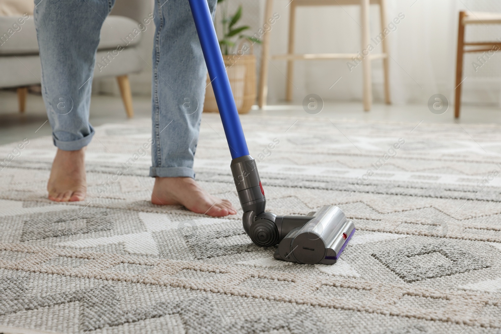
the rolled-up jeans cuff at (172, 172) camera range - 190 cm.
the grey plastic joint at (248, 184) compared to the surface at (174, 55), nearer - The grey plastic joint at (248, 184).
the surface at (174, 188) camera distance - 188 cm.
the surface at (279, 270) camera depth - 149 cm.
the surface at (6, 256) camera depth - 156 cm.
